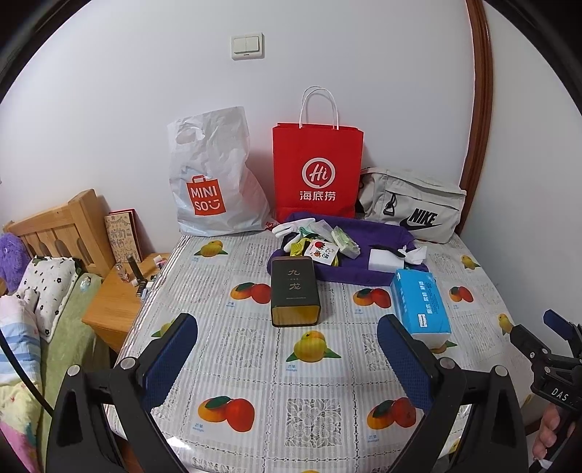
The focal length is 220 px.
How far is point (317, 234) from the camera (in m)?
0.525
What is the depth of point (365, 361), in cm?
32.3
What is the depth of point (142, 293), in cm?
62.8
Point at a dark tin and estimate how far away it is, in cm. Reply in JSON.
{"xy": [294, 291], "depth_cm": 36.5}
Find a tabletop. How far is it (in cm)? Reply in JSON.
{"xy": [254, 364], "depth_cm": 32.2}
